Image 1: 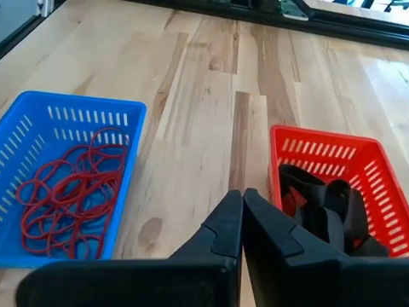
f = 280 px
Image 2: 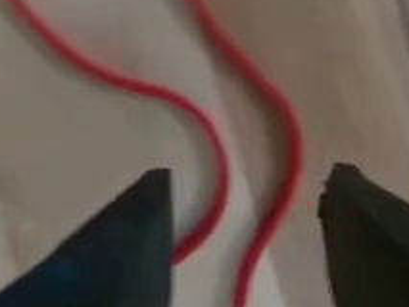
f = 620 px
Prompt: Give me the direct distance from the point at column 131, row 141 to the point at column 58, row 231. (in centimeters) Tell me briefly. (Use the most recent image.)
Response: Looks like 2.5 centimetres.

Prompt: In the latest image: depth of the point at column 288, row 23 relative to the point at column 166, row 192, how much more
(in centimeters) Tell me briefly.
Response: Just about 2.9 centimetres.

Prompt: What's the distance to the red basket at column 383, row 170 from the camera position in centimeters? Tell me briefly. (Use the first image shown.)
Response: Close to 24.8 centimetres.

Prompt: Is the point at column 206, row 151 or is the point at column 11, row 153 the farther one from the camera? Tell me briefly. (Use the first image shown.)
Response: Looks like the point at column 206, row 151.

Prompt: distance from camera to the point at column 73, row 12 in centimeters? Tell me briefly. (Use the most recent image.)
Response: Estimated at 11.6 centimetres.

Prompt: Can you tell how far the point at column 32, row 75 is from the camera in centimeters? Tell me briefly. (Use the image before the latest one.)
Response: Looks like 36.2 centimetres.

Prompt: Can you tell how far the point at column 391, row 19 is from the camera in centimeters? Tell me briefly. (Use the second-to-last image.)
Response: The point at column 391, row 19 sits about 57.5 centimetres away.

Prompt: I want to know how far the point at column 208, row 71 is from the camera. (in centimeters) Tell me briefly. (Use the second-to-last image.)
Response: I'd say 40.9 centimetres.

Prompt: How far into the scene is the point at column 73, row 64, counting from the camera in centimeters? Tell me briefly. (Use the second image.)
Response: Looks like 11.9 centimetres.

